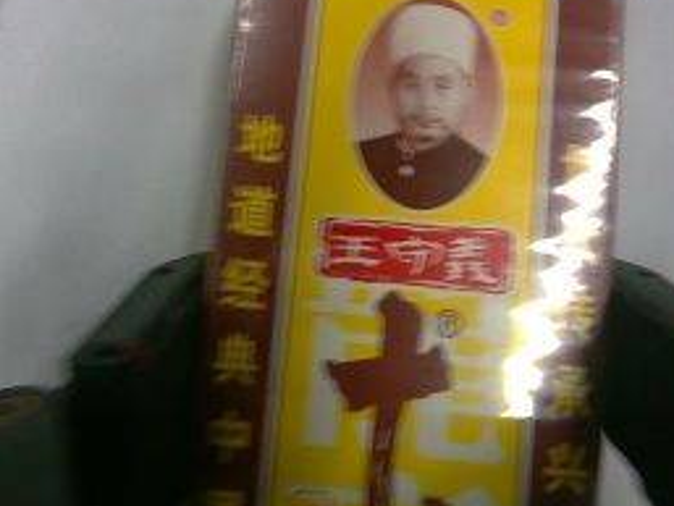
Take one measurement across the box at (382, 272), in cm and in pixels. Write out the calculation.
Physical size: about 5.6 cm
Edges: (213, 263), (606, 286)
Apparent size = sqrt((606 - 213)^2 + (286 - 263)^2) = 394 px
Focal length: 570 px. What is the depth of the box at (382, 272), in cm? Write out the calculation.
Distance from the camera = focal length * physical size / apparent size = 570 * 5.6 / 394 = 8.1 cm
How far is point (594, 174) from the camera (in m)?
0.08
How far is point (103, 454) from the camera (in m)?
0.07
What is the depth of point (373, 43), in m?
0.09
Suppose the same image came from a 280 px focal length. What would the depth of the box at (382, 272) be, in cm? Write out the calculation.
Distance from the camera = focal length * physical size / apparent size = 280 * 5.6 / 394 = 4.0 cm
